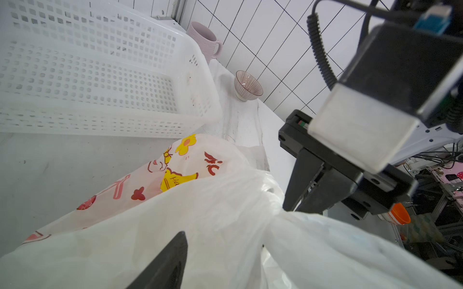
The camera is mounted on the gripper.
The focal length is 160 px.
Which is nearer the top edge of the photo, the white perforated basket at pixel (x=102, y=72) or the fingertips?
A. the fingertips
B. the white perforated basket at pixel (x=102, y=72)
B.
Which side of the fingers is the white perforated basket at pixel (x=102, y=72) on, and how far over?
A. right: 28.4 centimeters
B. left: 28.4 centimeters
B.
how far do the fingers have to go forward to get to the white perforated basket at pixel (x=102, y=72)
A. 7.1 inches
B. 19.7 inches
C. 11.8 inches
C.
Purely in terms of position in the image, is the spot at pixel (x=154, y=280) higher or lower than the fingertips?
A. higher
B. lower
B.
